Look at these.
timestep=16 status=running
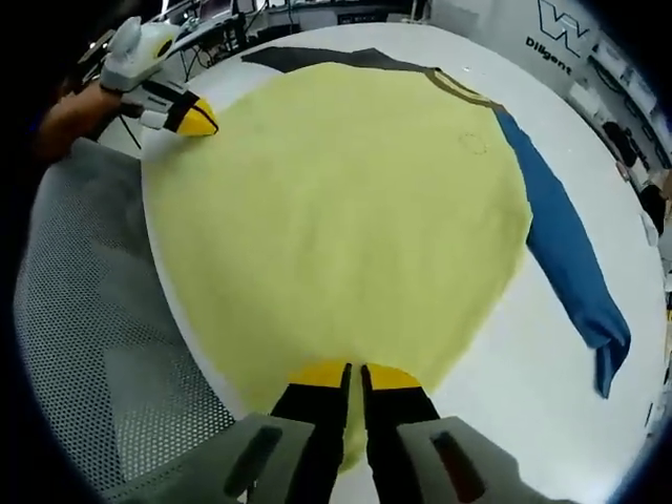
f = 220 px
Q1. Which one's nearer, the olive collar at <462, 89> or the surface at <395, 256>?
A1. surface at <395, 256>

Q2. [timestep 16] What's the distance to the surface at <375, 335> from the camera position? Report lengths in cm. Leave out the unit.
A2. 12.3

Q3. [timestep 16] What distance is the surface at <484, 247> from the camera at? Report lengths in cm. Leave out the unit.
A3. 14.0

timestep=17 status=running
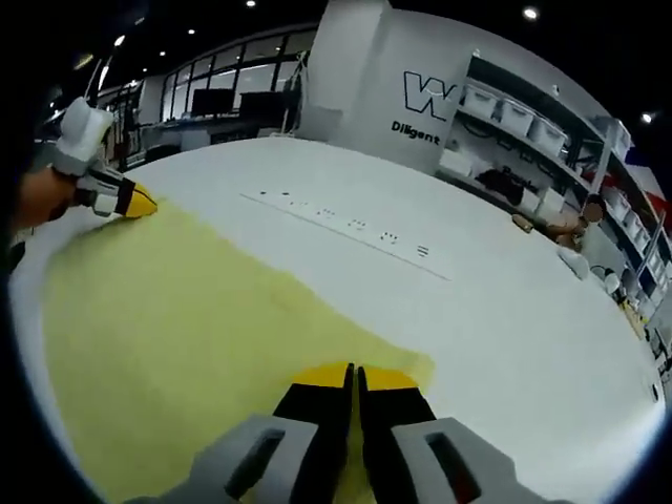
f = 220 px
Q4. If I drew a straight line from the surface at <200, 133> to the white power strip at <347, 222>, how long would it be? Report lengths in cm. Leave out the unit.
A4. 209.5

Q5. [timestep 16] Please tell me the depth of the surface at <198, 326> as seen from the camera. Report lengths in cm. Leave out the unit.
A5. 12.4

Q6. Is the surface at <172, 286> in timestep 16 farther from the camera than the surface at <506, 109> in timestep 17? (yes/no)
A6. no

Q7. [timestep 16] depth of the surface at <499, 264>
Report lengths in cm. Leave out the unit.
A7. 13.6

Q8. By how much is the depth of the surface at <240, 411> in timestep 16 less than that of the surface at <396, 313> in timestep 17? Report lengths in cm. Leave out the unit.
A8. 5.6

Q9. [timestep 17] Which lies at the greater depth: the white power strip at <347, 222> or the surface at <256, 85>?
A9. surface at <256, 85>

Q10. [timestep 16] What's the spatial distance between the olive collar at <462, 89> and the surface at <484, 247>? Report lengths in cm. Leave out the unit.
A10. 25.7

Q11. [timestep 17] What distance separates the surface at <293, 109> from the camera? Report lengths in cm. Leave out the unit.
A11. 188.9

